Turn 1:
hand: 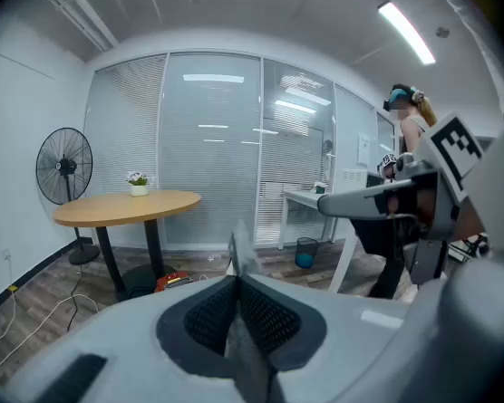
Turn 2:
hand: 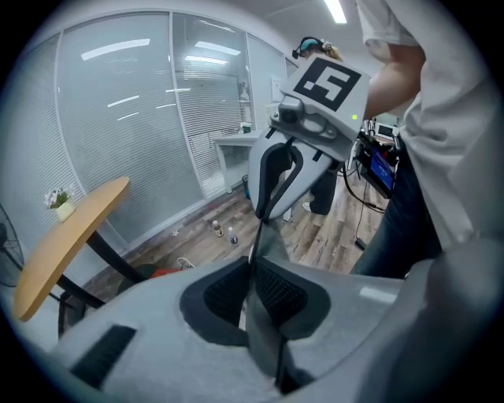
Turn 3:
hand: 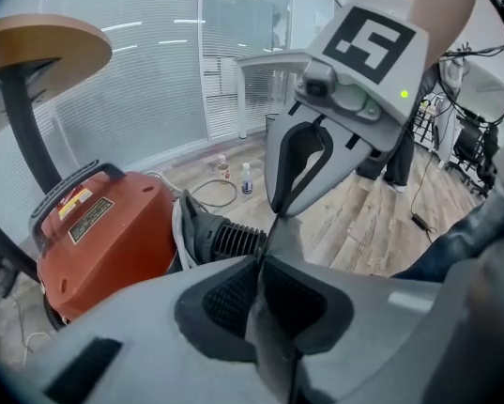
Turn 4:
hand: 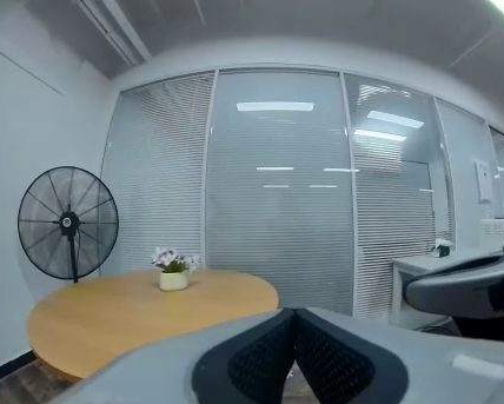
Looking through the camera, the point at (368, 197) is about 1.12 m away.
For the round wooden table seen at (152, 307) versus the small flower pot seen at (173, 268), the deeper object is the small flower pot.
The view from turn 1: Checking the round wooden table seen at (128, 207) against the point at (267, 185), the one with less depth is the round wooden table seen at (128, 207).
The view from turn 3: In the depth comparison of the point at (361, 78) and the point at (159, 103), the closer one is the point at (361, 78).
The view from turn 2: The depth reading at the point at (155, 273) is 0.37 m.
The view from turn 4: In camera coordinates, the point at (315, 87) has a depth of 1.28 m.
